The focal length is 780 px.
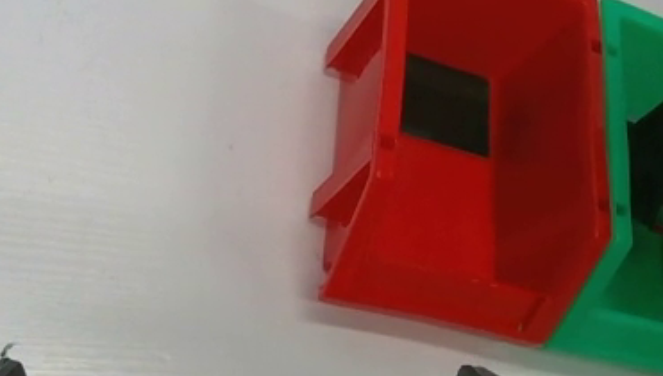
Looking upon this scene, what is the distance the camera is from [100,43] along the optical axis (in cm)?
38.3

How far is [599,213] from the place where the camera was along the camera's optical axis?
36.3 centimetres

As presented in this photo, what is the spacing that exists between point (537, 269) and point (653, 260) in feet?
0.402

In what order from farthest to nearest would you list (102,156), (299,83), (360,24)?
(299,83) → (360,24) → (102,156)

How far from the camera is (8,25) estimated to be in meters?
0.366

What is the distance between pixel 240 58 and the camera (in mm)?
413

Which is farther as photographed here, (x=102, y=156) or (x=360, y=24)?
(x=360, y=24)

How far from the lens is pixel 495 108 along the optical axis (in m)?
0.468

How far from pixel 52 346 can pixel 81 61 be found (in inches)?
5.52

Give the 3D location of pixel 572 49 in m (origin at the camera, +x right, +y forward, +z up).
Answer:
(0.121, 0.418, 0.069)

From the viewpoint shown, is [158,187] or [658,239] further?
[658,239]

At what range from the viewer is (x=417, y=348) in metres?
0.388

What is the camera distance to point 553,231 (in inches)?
15.21

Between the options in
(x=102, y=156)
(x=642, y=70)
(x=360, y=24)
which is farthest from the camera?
(x=642, y=70)

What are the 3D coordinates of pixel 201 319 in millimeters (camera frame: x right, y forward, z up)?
(-60, 347, -60)

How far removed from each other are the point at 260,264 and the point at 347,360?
0.063m

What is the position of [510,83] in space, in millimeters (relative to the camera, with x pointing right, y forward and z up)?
(100, 464, 58)

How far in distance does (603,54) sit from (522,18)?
47 mm

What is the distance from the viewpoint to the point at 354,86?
39.9cm

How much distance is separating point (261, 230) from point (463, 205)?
0.119 m

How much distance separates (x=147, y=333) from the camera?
1.095ft

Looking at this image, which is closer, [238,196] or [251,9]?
[238,196]

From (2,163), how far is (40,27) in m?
0.074
